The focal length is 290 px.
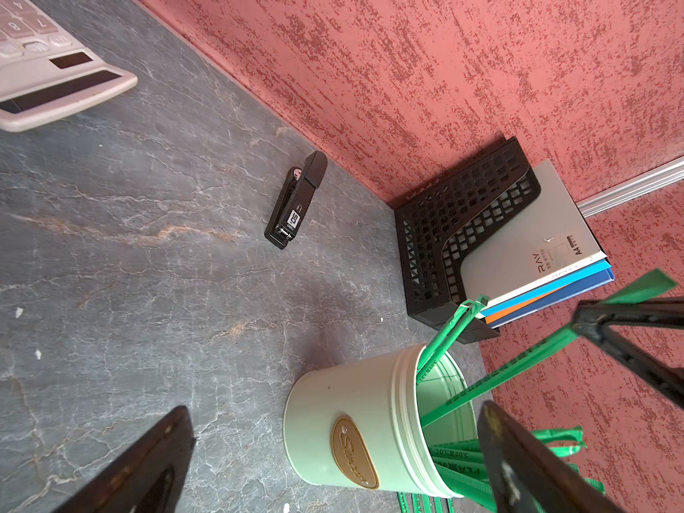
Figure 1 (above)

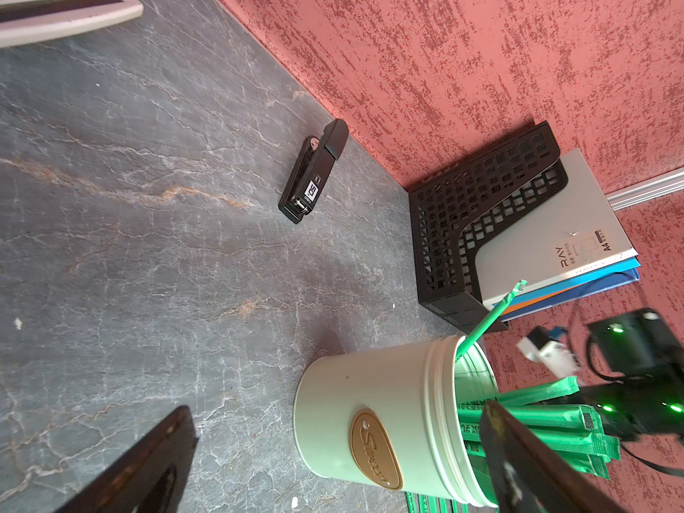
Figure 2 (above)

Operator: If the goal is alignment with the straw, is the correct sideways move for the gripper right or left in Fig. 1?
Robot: Right.
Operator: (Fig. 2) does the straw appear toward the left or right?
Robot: Right.
